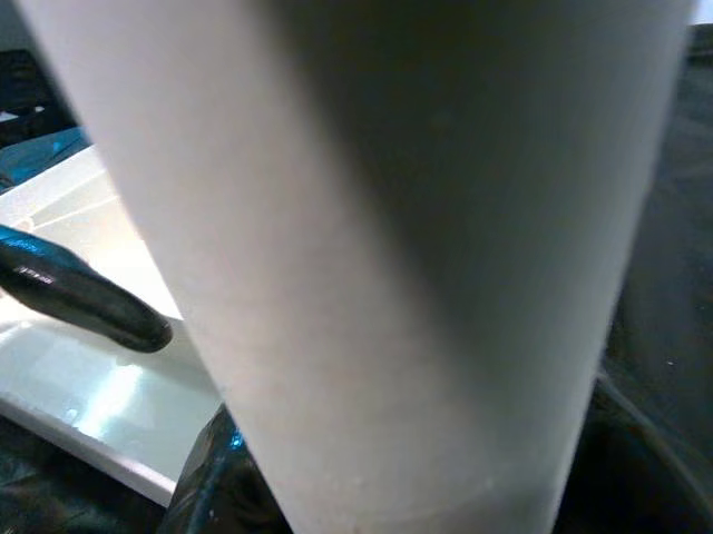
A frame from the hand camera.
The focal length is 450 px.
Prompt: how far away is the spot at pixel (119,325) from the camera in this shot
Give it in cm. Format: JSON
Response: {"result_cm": 15.1}

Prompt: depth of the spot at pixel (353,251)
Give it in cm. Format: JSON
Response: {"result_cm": 4.5}

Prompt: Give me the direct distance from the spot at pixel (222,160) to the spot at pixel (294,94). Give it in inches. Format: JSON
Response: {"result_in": 0.4}

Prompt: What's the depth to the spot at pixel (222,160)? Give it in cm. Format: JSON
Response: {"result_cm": 4.5}

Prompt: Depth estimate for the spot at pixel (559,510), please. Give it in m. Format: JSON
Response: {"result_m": 0.062}

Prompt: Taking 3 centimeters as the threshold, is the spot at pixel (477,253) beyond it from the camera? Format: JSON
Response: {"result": true}

